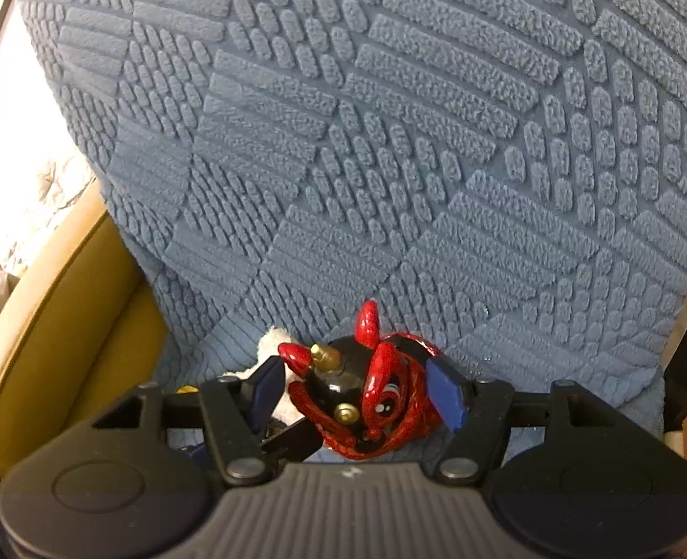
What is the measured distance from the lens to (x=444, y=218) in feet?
0.452

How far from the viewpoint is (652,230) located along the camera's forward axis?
9.6 cm

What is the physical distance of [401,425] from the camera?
5.25 inches

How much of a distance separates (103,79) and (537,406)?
244 millimetres

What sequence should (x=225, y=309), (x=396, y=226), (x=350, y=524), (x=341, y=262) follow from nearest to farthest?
1. (x=350, y=524)
2. (x=396, y=226)
3. (x=341, y=262)
4. (x=225, y=309)

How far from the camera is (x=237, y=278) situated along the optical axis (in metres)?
0.220

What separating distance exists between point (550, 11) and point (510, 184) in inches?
2.51

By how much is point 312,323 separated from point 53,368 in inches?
8.03

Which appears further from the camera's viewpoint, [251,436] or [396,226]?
[396,226]

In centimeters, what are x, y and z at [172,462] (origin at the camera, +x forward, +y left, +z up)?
(5.4, 3.1, -3.3)

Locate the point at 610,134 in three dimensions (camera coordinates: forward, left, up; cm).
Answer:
(8.6, -8.5, 4.7)

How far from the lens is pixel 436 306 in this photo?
17.1cm

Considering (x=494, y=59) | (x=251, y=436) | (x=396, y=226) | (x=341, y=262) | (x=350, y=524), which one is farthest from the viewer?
(x=341, y=262)

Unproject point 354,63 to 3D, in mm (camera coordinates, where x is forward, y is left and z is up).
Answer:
(109, -3, 74)

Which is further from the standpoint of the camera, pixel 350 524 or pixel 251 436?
pixel 251 436

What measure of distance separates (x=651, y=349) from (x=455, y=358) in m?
0.109

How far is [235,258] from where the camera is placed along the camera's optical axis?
20.9 cm

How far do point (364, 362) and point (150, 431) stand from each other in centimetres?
8.4

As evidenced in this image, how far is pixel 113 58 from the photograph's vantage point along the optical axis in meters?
0.136

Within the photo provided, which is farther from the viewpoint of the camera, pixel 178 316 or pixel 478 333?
pixel 178 316

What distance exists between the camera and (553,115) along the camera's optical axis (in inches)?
3.62

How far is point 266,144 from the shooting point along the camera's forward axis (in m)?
0.148

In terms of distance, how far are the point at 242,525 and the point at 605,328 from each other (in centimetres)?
16.8
